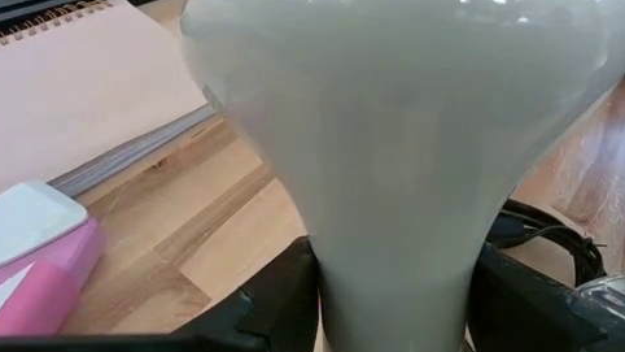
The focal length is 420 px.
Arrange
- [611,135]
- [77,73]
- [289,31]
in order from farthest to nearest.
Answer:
[611,135]
[77,73]
[289,31]

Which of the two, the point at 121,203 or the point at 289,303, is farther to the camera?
the point at 121,203

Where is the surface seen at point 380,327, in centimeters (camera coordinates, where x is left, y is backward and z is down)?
(-1.4, -8.7, 3.2)

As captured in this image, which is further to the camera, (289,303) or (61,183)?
(61,183)

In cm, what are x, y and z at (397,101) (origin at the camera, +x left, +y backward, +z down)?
(-1.3, -6.5, -1.1)

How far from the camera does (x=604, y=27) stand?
0.203 feet

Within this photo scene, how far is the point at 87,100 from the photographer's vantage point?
0.261 m

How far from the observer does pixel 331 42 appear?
0.207 feet

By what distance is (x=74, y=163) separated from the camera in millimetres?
227

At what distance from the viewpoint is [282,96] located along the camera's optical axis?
7.0 centimetres

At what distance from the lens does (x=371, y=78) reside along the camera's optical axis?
64mm

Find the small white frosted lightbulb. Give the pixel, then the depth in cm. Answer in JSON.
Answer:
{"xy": [409, 114], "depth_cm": 6.5}

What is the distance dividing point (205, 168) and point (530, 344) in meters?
0.228

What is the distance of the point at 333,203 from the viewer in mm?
79

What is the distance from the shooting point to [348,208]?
78 millimetres

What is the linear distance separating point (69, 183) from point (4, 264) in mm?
60

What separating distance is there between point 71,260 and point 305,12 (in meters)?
0.170
